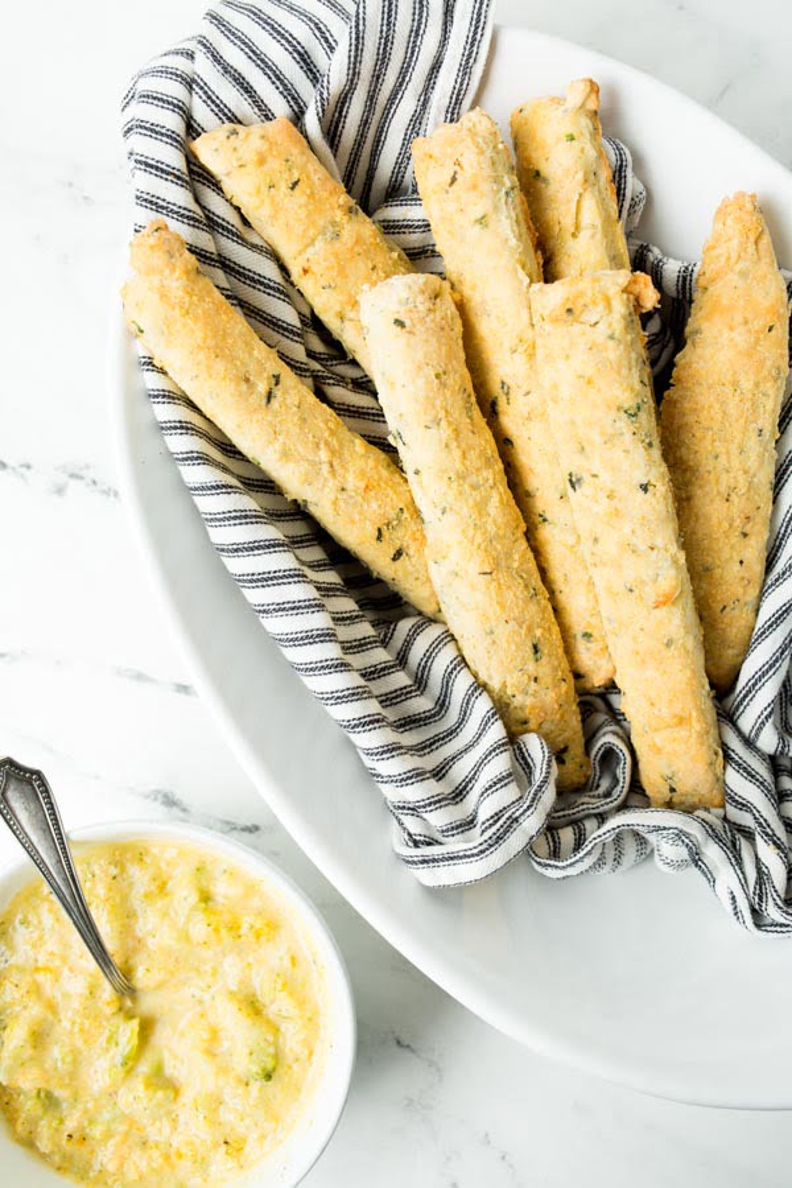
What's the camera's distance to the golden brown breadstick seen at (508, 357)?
50.7 cm
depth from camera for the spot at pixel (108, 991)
56.2 cm
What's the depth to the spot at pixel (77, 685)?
60.3 cm
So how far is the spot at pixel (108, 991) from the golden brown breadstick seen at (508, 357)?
25.0 cm
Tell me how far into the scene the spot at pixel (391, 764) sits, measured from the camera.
50.1 cm
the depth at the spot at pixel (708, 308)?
51.0 cm
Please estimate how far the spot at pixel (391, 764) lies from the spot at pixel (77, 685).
15.4 cm
